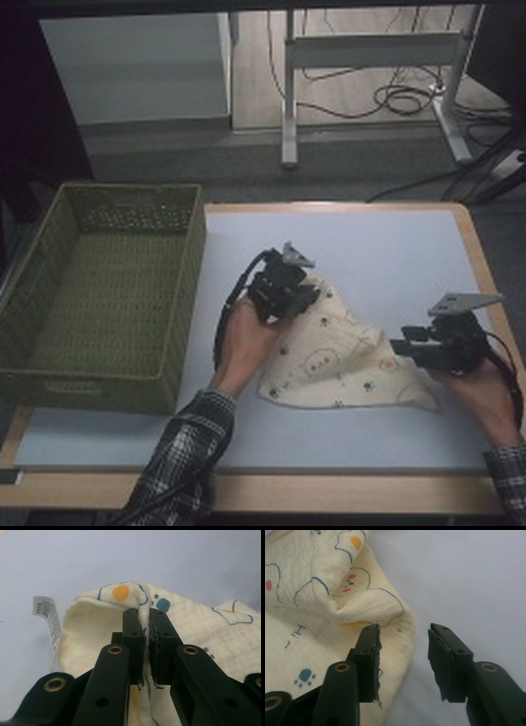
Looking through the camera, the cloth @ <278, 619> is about 0.173 m away.
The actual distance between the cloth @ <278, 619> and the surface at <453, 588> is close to 0.177 m.
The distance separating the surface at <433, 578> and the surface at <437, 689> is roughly 0.109 m.
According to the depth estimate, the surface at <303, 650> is 0.154 m from the camera.
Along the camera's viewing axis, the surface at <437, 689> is 0.128 m out.
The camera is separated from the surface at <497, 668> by 0.069 m.
